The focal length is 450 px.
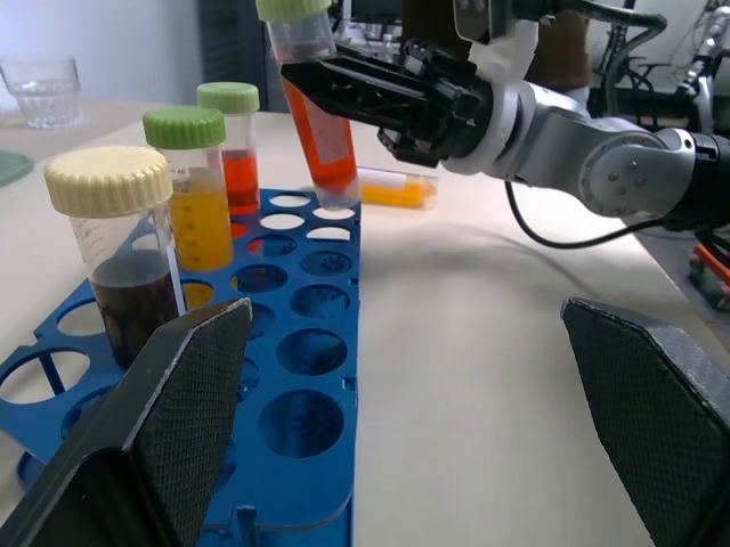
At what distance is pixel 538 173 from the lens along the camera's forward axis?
289 millimetres

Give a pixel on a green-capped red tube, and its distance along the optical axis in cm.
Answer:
(237,149), 27.5 cm

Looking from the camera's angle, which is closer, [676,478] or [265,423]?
[676,478]

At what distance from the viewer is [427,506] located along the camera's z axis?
176mm

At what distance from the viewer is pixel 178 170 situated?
0.20m

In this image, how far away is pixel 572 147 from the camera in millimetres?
278

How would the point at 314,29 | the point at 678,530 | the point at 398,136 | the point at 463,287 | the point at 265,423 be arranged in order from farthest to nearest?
the point at 463,287 > the point at 398,136 > the point at 314,29 > the point at 265,423 > the point at 678,530

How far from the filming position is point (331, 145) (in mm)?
248

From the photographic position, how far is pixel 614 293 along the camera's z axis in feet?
1.03

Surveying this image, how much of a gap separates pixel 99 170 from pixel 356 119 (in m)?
0.14

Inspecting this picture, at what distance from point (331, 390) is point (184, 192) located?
4.59 inches

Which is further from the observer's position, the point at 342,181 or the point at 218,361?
the point at 342,181

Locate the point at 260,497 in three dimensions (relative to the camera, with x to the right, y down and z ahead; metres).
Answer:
(-0.029, 0.062, 0.125)

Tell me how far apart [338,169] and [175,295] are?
5.08 inches

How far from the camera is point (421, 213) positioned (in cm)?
42.0

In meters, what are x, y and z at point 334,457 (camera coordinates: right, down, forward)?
(-0.009, 0.056, 0.138)

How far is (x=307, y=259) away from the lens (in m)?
0.25

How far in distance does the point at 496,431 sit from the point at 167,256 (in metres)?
0.16
